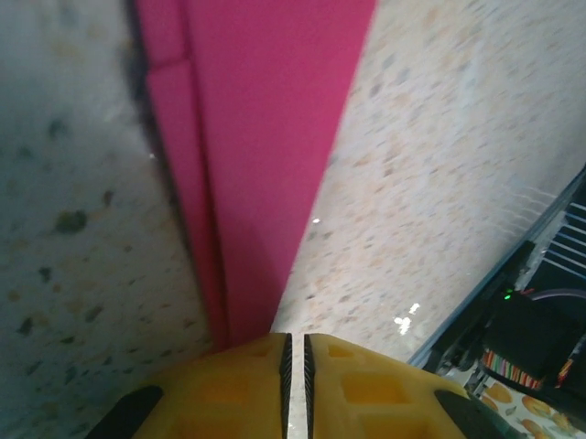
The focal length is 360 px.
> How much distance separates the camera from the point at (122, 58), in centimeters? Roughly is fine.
4cm
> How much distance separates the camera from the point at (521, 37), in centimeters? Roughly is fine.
12cm
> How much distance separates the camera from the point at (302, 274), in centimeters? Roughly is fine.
9cm
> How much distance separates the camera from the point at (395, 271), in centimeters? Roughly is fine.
14cm
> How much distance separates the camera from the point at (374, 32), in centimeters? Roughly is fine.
7cm
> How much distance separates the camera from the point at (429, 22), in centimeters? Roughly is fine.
8cm
